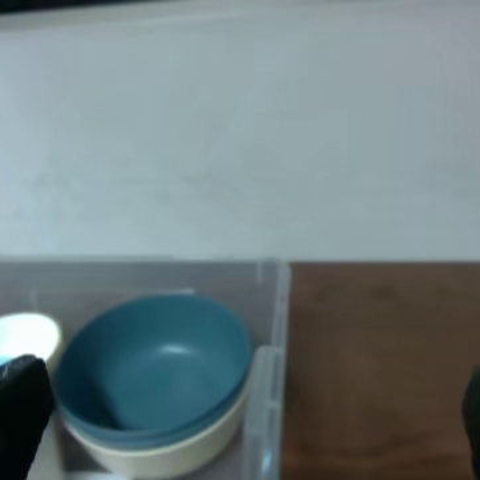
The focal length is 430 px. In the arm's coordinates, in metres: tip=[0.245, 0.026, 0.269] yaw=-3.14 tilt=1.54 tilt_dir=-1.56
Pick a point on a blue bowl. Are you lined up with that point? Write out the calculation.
Blue bowl: at (150, 378)
Going straight down, the gripper lands: below the picture
Offset right in the picture ≈ -0.135 m
Offset up in the picture ≈ 0.256 m
Picture right, in the arm's axes = (cos(yaw), sin(yaw)) = (cos(-3.14), sin(-3.14)) = (-1.000, -0.002)
Picture up, in the arm's axes = (-sin(yaw), cos(yaw)) = (0.002, -1.000)
Move = offset right × picture right + offset up × picture up = -0.135 × (-1.000, -0.002) + 0.256 × (0.002, -1.000) = (0.136, -0.256) m
Goal = tip + move = (0.245, 0.026) + (0.136, -0.256) = (0.381, -0.230) m
Length of the move = √(0.136² + (-0.256)²) = 0.290 m
Lined up (within 0.02 m)? 0.290 ≥ 0.02, so no
